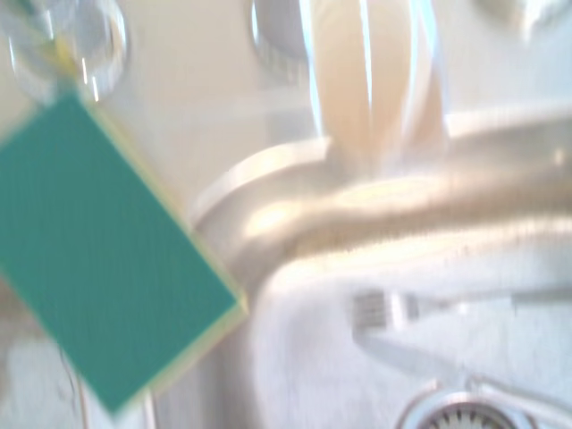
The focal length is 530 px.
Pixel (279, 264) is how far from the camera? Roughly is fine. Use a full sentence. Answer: The camera is separated from pixel (279, 264) by 0.41 meters.
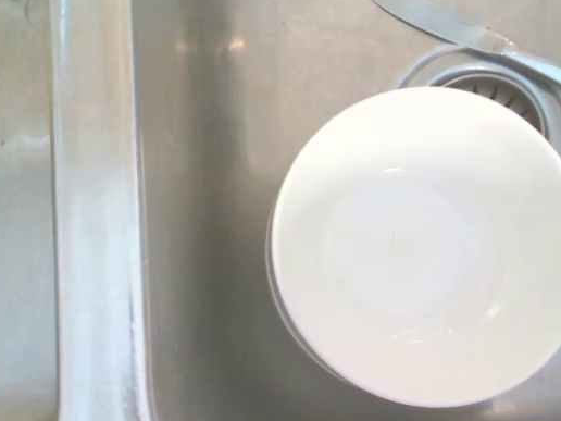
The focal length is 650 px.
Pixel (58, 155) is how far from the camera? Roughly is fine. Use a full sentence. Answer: The camera is separated from pixel (58, 155) by 0.22 meters.
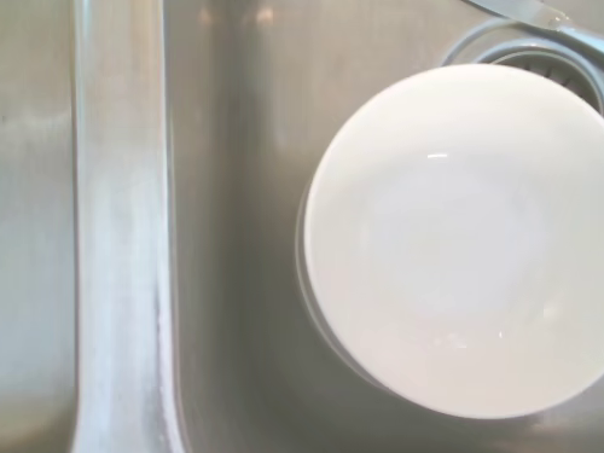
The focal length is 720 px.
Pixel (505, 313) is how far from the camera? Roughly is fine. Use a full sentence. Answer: The camera is separated from pixel (505, 313) by 0.32 meters.
